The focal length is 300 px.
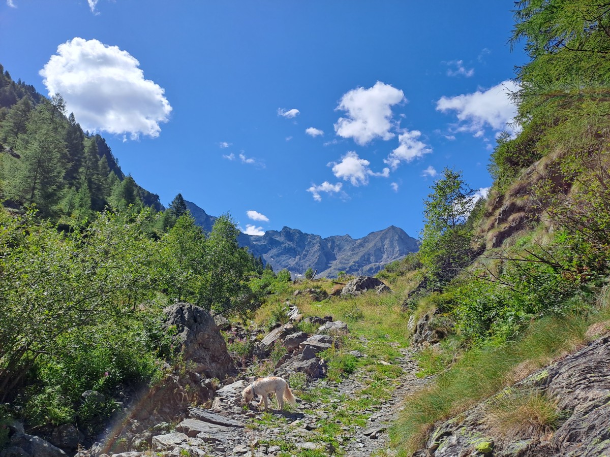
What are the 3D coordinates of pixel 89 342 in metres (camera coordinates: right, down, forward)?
(-5.43, 2.88, 7.54)

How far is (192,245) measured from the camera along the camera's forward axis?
22.7 meters

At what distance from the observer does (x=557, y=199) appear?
7277mm

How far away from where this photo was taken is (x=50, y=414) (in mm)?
6184

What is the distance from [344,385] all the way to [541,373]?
7705mm

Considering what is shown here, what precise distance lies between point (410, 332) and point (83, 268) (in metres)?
15.1

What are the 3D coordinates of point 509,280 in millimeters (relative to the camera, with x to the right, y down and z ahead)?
(5652, 1439, 8258)

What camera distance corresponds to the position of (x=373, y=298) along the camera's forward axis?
92.2ft

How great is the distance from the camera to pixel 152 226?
67.6m

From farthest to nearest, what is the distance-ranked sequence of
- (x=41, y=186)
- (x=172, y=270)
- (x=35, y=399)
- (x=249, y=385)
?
(x=41, y=186) > (x=172, y=270) > (x=249, y=385) > (x=35, y=399)

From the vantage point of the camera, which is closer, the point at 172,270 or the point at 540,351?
the point at 540,351

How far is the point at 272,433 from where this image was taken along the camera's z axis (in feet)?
24.1

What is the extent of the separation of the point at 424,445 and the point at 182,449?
15.5ft

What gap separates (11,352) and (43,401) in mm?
1298

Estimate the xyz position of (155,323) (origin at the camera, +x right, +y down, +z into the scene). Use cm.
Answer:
(-531, 338, 1061)

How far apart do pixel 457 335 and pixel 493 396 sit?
7.73 meters

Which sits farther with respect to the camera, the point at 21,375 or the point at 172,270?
the point at 172,270

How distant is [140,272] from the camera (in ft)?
29.2

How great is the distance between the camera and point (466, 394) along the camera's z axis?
17.7 ft

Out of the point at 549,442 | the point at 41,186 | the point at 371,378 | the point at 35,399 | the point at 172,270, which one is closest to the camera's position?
the point at 549,442

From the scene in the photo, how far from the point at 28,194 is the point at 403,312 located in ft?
216

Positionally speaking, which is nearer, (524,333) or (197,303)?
(524,333)

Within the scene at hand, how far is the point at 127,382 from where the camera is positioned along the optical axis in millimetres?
8016
